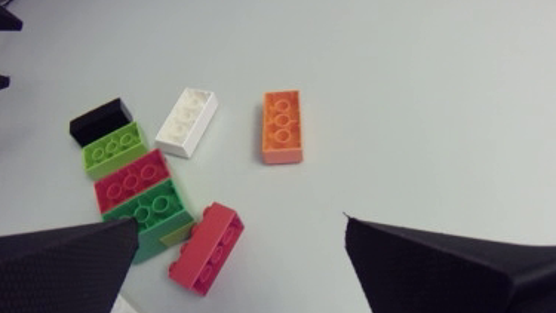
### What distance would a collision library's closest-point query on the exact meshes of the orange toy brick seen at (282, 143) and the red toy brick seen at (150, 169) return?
7.3 cm

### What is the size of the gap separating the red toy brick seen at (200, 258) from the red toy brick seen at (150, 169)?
4.5 cm

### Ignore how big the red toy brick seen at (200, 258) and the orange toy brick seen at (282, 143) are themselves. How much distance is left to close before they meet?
5.5 cm

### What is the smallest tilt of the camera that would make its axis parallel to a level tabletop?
57 degrees

